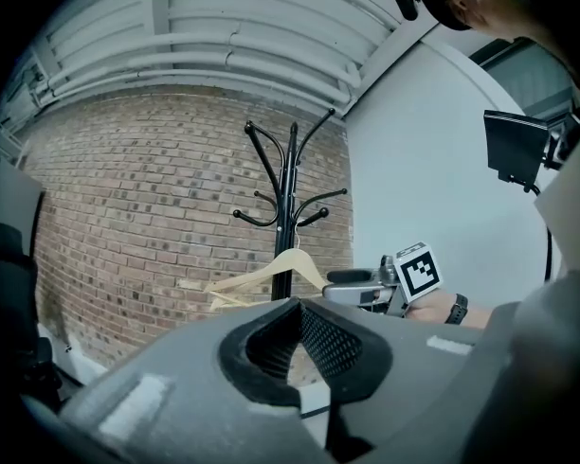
Prompt: What is the depth value of the surface at (262, 264)?
Response: Around 73.1 cm.

Prompt: Quick one: depth of the surface at (360, 217)?
Response: Around 91.0 cm.

Prompt: Is the surface at (189, 179) further away from the camera than the surface at (360, 260)?
Response: No.

